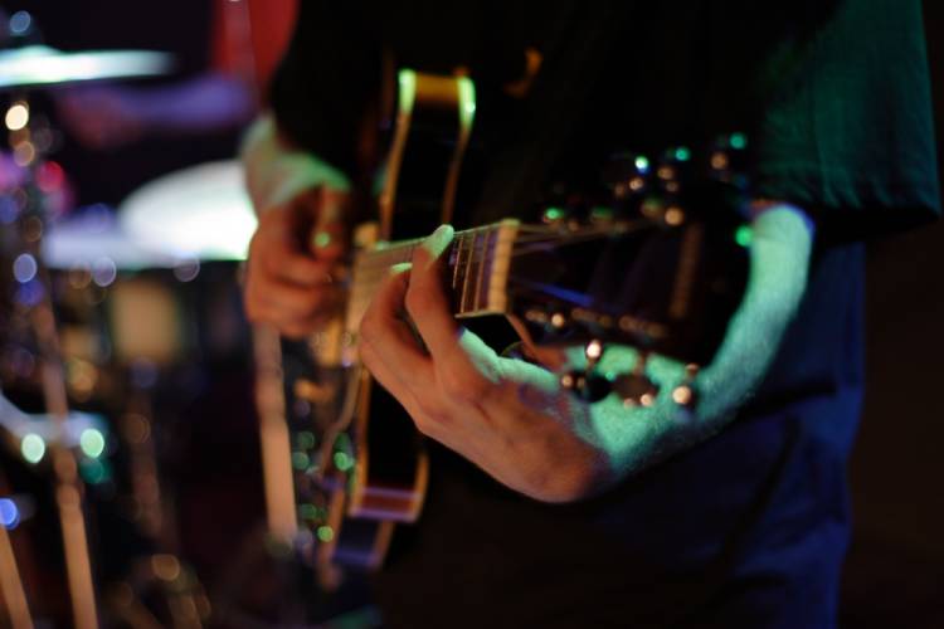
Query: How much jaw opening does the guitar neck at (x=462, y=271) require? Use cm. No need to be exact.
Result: 5 cm
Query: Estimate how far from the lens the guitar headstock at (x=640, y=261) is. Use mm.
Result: 861 mm
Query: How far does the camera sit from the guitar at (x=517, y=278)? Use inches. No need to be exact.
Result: 33 in
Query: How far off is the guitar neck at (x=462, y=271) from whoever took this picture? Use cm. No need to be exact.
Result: 85 cm
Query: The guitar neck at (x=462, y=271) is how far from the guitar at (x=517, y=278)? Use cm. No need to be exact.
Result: 4 cm
